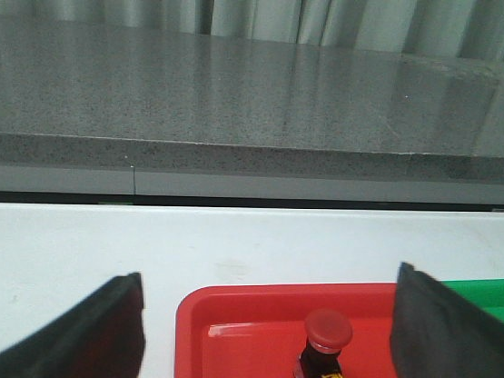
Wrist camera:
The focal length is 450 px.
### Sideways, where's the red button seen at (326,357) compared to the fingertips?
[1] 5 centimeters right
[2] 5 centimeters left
[1]

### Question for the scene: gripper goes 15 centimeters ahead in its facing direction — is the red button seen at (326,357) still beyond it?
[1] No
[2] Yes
[2]

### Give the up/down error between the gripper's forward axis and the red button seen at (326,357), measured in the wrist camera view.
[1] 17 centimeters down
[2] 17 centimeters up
[1]

